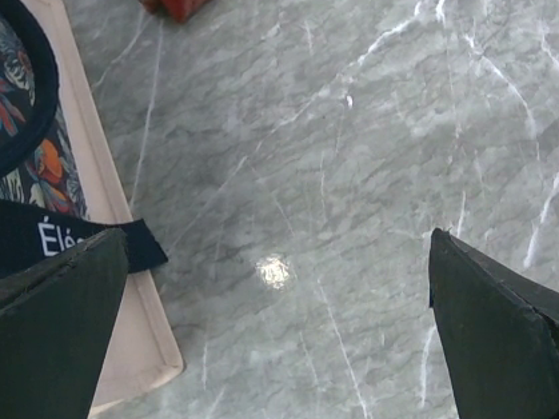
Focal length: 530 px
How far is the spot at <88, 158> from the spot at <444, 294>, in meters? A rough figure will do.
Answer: In the real scene, the spot at <88, 158> and the spot at <444, 294> are separated by 0.32m, point to point.
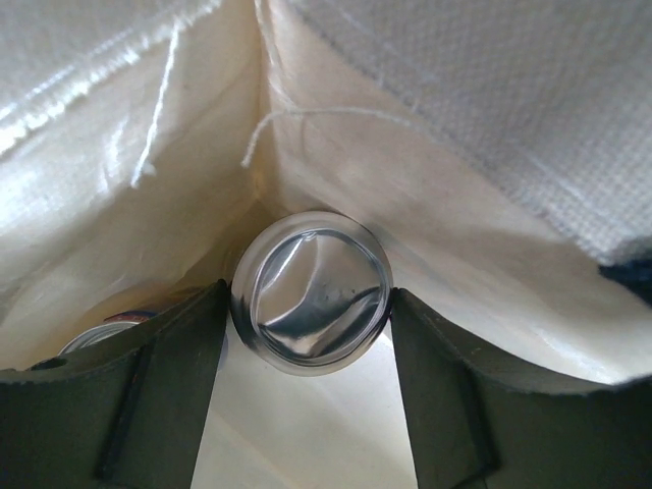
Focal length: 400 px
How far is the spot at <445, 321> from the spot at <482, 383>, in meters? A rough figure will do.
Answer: In the real scene, the spot at <445, 321> and the spot at <482, 383> are separated by 0.04m, point to point.
